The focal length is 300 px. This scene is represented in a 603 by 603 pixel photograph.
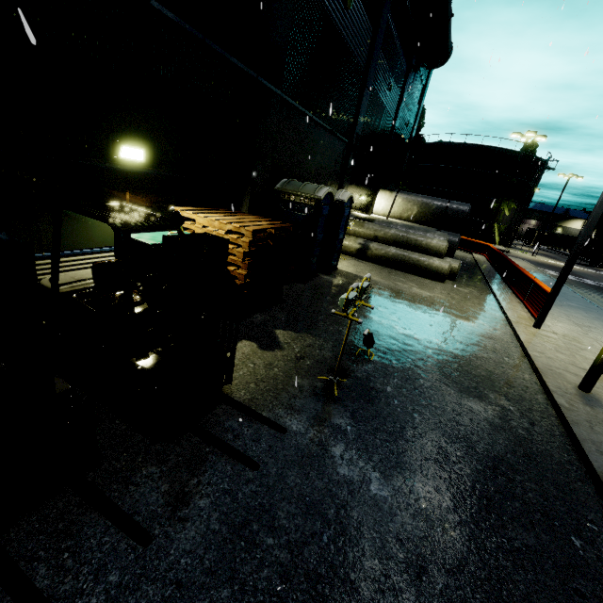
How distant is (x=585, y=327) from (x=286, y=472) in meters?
12.8

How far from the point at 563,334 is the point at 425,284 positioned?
191 inches

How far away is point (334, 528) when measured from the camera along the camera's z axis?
9.37 feet

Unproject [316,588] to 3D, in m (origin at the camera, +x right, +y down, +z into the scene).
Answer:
(0.12, 2.29, 2.40)

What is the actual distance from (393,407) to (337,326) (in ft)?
8.88

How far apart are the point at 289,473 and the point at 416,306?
7701 mm

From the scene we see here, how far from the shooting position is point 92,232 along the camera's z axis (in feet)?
17.9

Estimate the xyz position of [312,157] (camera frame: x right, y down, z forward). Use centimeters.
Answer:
(43, -564, 1183)

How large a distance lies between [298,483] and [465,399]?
11.8 feet

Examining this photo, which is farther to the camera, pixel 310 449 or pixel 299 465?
pixel 310 449

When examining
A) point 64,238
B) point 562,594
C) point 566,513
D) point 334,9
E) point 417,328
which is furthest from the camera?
point 334,9

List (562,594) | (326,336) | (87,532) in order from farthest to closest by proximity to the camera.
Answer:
(326,336) → (562,594) → (87,532)

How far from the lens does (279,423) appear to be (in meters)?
3.95

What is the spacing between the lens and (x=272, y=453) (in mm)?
3496

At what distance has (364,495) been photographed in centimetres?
323

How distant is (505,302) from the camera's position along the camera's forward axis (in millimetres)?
11938

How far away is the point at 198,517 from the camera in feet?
8.91

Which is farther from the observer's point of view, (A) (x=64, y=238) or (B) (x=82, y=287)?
(A) (x=64, y=238)

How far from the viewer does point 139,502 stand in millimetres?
2736

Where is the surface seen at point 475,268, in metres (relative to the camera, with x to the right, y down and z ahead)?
(11.53, -2.22, 20.00)

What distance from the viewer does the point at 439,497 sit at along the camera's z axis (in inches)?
133

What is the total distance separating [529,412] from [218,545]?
18.1ft

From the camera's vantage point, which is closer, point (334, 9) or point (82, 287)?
point (82, 287)
